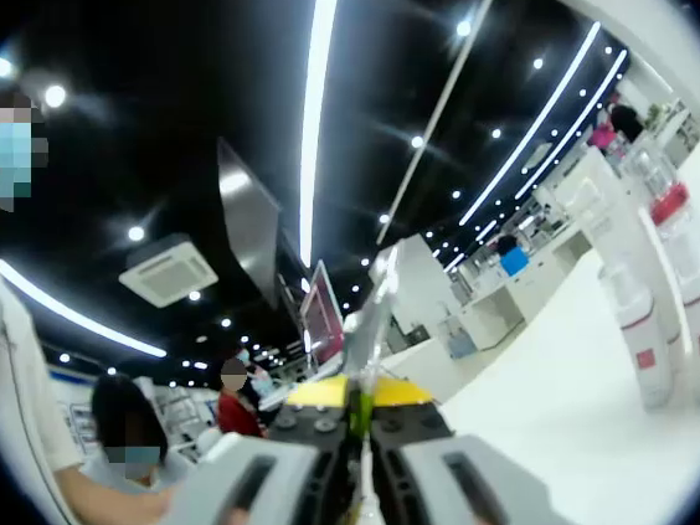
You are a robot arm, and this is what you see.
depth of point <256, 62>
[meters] It's about 1.349 meters away.
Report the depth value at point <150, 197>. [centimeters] Maybe 175.2 centimeters.
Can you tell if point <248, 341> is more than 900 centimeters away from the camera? no
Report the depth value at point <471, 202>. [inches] It's about 199.7 inches away.
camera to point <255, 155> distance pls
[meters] Point <255, 155> sits about 2.059 meters away.
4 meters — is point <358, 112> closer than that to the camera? yes
